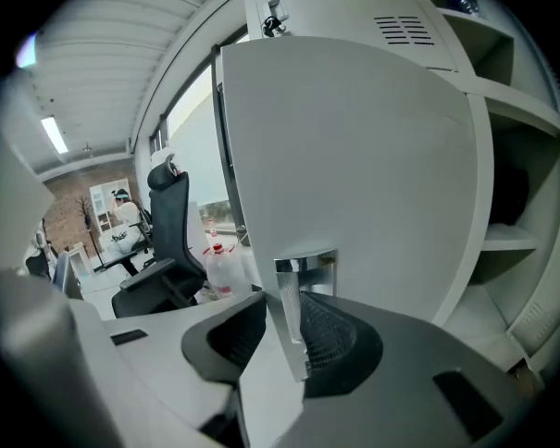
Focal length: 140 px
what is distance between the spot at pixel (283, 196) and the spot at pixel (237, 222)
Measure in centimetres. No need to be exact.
They're about 130 centimetres apart.
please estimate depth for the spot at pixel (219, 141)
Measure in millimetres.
Looks like 1153 millimetres.
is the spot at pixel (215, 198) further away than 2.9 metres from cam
Nope
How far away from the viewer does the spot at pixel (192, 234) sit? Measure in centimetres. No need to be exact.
Roughly 98 centimetres.
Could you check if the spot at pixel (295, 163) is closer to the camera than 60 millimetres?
Nope
